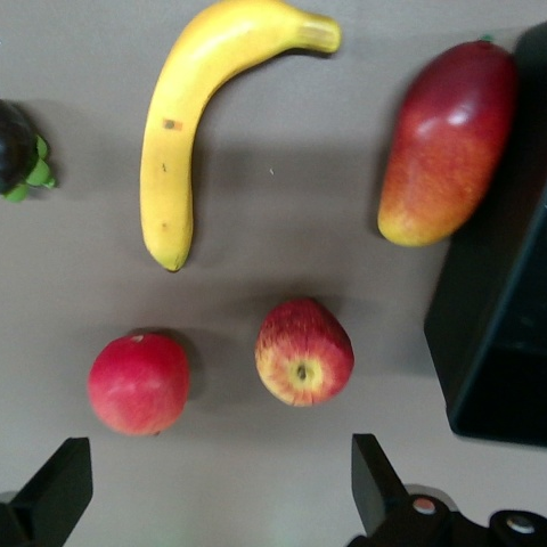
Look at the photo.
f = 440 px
Question: Is the apple more than 3.4 cm in width?
[A] No
[B] Yes
Answer: [B] Yes

Question: Pick the nearer of the box and the banana.
[A] the banana
[B] the box
Answer: [A] the banana

Question: how far between the box at (545,262) and the apple at (302,351)
[A] 12 cm
[B] 19 cm
[C] 8 cm
[D] 5 cm
Answer: [B] 19 cm

